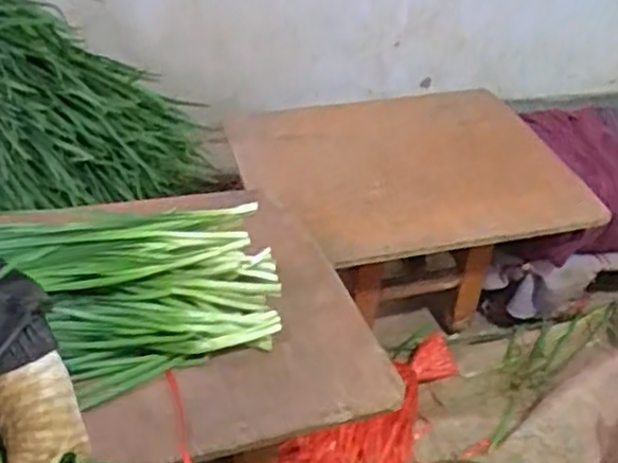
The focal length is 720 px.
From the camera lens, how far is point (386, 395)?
0.63 metres

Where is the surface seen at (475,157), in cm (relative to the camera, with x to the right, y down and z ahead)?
(24.9, -11.1, 107.9)

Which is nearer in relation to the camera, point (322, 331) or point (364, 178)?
point (322, 331)

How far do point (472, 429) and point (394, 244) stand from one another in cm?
30.8

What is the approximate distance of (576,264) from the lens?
3.551 ft

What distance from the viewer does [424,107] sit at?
3.836ft

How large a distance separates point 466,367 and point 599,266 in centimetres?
25.4

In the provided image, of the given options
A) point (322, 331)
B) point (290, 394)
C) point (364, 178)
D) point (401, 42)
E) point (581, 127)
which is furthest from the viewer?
point (401, 42)

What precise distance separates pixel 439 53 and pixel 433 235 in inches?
28.34

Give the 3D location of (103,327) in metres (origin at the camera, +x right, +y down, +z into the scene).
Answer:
(-0.179, 0.084, 0.630)

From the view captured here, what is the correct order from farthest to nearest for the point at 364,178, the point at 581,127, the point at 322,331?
1. the point at 581,127
2. the point at 364,178
3. the point at 322,331

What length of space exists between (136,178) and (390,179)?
342mm

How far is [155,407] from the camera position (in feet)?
1.96

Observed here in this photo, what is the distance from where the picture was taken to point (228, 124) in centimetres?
111.7

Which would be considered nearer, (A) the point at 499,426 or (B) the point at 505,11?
(A) the point at 499,426

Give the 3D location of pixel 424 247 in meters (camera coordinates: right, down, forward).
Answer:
(0.145, 0.020, 0.903)

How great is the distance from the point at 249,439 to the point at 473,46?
115.9 centimetres

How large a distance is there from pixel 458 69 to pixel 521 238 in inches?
27.42

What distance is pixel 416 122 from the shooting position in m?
1.12

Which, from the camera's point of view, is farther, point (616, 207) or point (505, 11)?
point (505, 11)

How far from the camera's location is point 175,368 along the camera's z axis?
0.63 metres

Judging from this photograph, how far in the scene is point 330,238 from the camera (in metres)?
0.88

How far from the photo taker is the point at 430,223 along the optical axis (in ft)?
3.05
